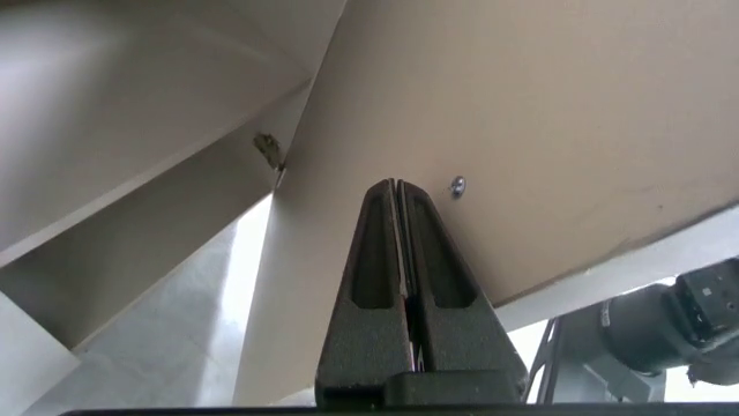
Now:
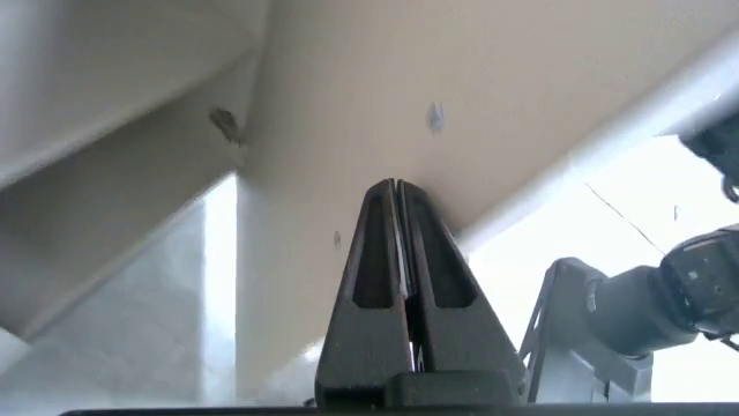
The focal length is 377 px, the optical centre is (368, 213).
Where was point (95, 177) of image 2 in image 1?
[141, 196]
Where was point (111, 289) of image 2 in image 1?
[148, 305]
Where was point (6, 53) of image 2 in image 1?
[90, 89]
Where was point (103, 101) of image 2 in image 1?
[174, 134]
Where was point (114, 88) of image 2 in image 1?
[184, 121]
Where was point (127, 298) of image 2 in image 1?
[163, 314]
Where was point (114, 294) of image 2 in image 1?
[151, 309]
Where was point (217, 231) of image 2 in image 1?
[249, 249]
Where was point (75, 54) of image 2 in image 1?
[148, 89]
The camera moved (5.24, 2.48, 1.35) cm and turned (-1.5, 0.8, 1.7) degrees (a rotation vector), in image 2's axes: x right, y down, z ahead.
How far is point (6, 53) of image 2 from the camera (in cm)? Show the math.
In image 1: (90, 89)
Lens distortion: small
Corrected for the turn = (90, 89) rotated by (1.5, -0.8, -1.7) degrees = (75, 85)
Shift in x = 75 - 6 = 69 px
Pixels from centre = 75 - 368 = -293 px
Depth = (focal length * move right - pixels from centre * move ahead) / shift = (377 * 5.24 - (-293) * 1.35) / 69 = (1975.48 - (-395.55)) / 69 = 2371.03 / 69 = 34.4 cm
